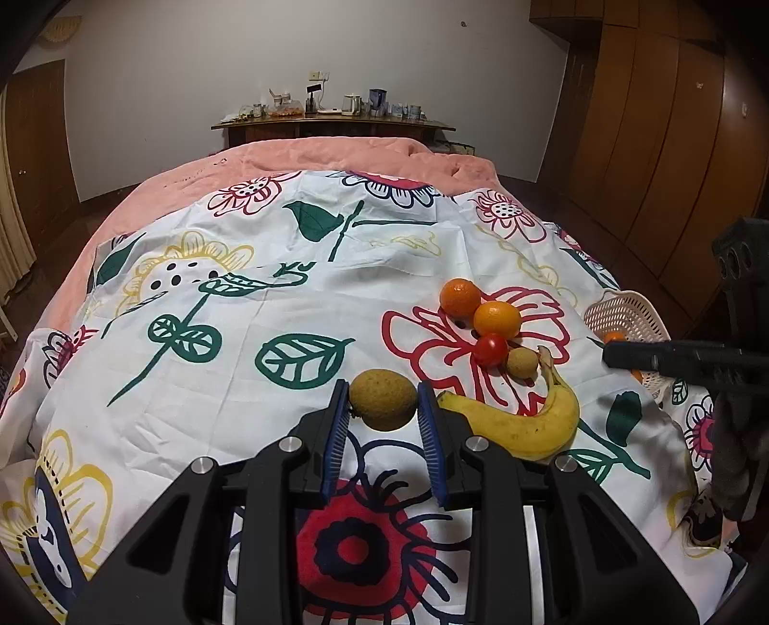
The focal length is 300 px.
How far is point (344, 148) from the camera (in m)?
0.865
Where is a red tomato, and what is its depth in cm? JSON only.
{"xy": [490, 350], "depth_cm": 22.9}
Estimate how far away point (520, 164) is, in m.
2.897
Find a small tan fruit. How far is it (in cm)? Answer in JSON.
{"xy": [523, 362], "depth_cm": 22.2}
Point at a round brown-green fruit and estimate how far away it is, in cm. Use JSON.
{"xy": [383, 406], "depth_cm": 11.0}
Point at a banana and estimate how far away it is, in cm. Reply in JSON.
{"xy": [529, 423], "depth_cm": 15.9}
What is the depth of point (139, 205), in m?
0.767
